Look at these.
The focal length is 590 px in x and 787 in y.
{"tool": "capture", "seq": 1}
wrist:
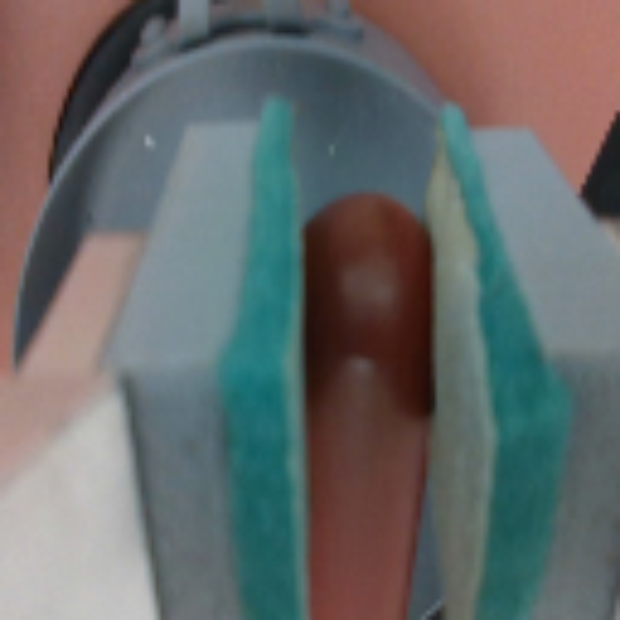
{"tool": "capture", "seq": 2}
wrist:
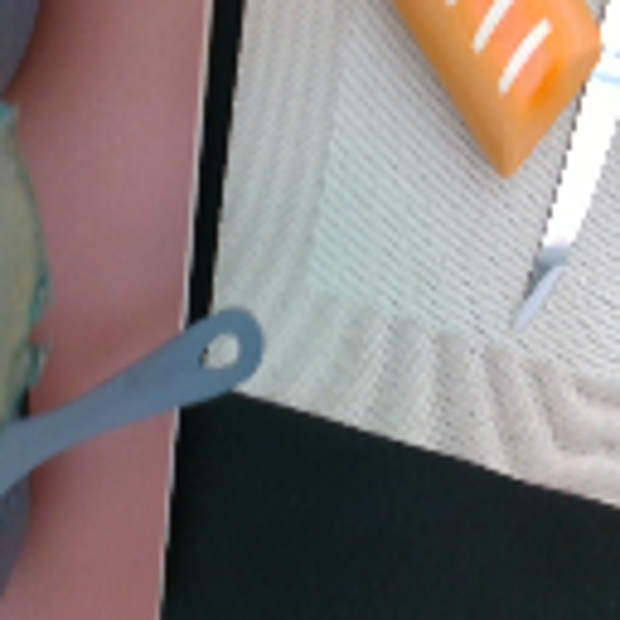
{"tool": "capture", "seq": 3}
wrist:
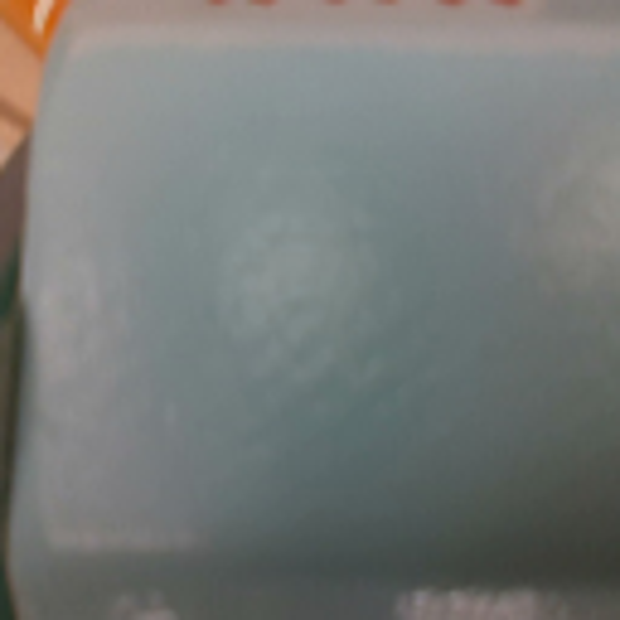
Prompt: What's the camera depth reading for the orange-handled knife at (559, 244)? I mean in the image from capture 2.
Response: 26 cm

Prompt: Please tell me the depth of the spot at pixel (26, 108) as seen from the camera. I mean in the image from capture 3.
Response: 26 cm

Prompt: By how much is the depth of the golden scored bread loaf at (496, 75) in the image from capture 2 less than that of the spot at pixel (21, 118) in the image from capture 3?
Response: 6 cm

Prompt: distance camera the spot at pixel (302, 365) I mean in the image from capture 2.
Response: 27 cm

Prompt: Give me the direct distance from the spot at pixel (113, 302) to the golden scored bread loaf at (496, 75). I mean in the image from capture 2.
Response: 16 cm

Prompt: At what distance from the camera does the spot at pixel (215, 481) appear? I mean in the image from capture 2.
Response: 28 cm

